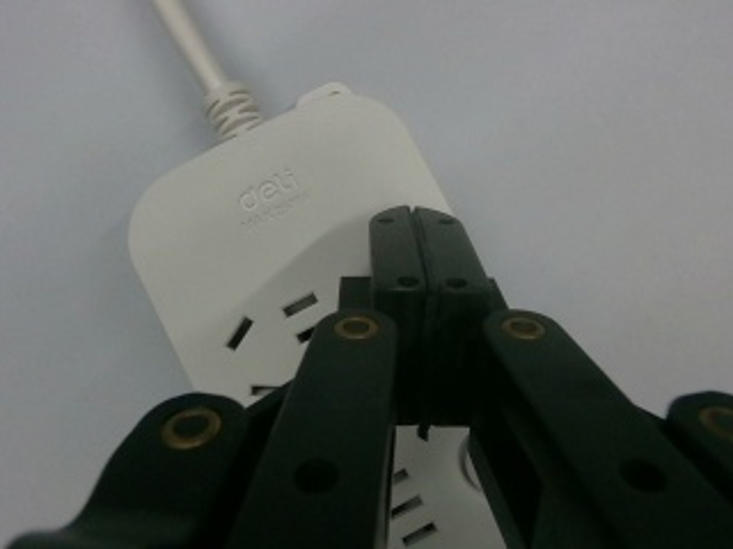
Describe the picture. A black gripper with closed jaws is held over a white power strip lying on a plain, pale surface.
What depth would a depth sensor at the camera report for the point at (731,330) in mm? Roughly is fine. 139
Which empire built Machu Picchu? The Inca Empire
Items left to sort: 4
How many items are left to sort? There are 4 items left to sort.
The point at (79,204) vs the power strip at pixel (237,216): is the first one farther from the camera? (yes/no) Yes.
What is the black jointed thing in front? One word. Gripper
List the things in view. Power strip, cord, black gripper, pale surface
